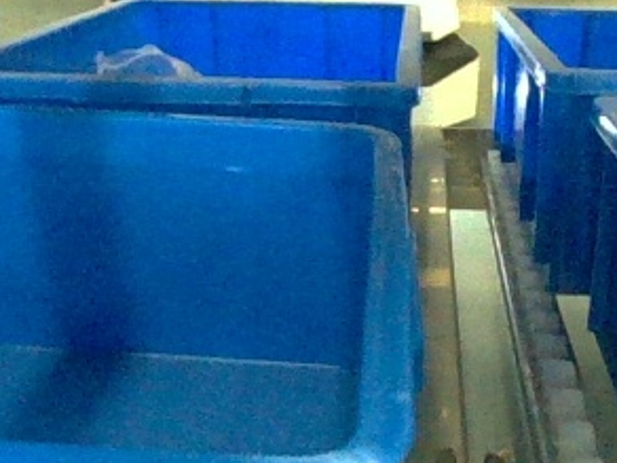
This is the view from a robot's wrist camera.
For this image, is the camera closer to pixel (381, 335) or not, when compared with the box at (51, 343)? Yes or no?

yes

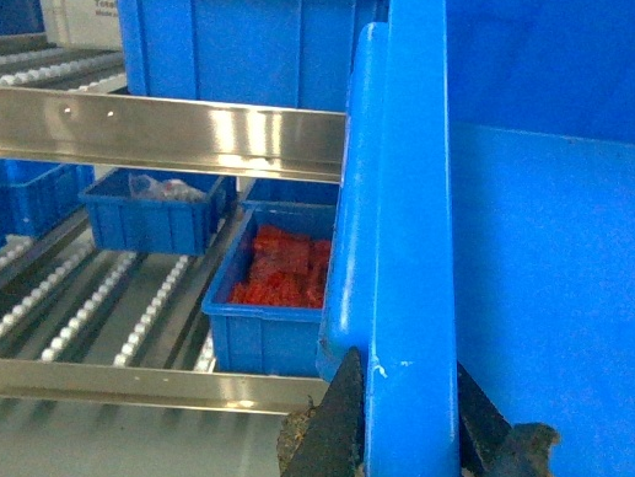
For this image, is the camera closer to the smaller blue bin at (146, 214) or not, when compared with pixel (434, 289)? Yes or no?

no

